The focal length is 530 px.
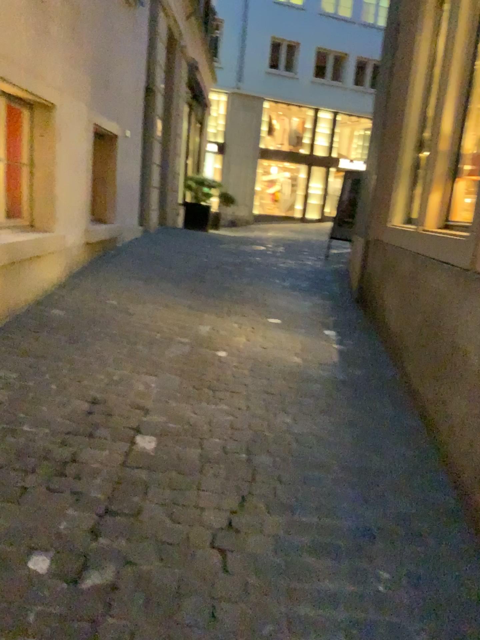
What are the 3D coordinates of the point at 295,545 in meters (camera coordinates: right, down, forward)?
(0.20, 0.81, 1.87)

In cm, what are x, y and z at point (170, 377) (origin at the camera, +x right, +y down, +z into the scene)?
(-41, 38, 315)

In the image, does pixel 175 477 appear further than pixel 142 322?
No

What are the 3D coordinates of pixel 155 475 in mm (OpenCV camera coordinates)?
(-347, 670, 2203)

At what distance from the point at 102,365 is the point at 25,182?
2.15 m

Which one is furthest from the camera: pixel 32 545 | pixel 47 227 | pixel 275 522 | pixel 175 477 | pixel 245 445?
pixel 47 227

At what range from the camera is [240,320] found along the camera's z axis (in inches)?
168

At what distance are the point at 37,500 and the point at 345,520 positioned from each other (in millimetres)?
1150

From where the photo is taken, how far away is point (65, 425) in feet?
8.21

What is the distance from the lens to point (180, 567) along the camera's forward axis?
1730 mm

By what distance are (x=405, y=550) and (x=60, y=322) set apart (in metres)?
2.77

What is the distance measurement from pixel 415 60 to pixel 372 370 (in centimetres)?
269

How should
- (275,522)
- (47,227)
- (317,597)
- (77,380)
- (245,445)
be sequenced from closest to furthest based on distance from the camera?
(317,597) < (275,522) < (245,445) < (77,380) < (47,227)

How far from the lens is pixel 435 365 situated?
2584 mm

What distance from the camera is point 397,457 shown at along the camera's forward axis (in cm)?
244

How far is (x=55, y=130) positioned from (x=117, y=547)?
3.85 metres

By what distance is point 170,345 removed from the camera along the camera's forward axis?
3645 mm

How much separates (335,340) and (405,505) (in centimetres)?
195

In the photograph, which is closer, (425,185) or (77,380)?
(77,380)

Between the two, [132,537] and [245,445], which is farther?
[245,445]

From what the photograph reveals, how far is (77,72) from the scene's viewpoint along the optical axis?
4.89 metres

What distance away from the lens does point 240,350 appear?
3.67 metres

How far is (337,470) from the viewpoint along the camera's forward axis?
232 cm
